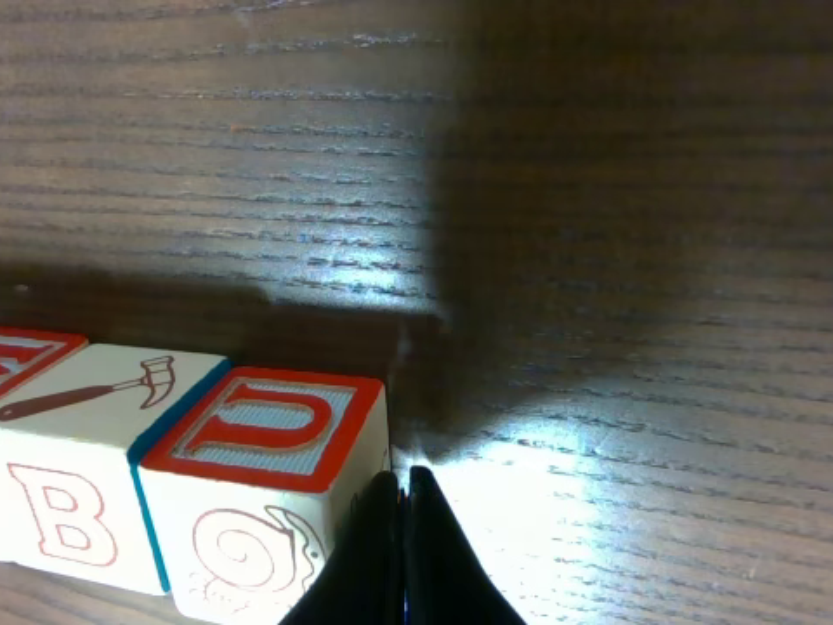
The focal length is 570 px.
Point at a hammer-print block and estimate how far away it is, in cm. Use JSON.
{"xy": [68, 433], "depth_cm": 8.2}
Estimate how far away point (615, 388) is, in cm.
8.7
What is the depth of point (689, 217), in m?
0.07
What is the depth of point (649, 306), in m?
0.08
